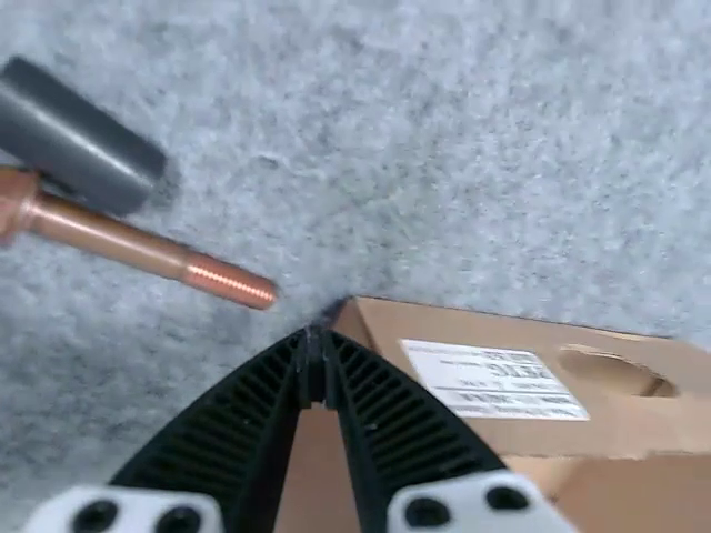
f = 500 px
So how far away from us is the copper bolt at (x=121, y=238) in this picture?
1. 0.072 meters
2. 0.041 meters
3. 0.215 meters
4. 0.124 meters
4

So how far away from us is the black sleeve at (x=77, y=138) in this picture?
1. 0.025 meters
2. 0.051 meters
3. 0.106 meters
3

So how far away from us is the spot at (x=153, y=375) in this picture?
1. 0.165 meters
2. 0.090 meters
1

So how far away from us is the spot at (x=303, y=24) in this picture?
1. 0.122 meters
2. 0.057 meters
1

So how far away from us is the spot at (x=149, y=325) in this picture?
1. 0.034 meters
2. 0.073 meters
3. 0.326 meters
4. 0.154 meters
4

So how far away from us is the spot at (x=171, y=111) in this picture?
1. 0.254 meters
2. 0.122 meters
2

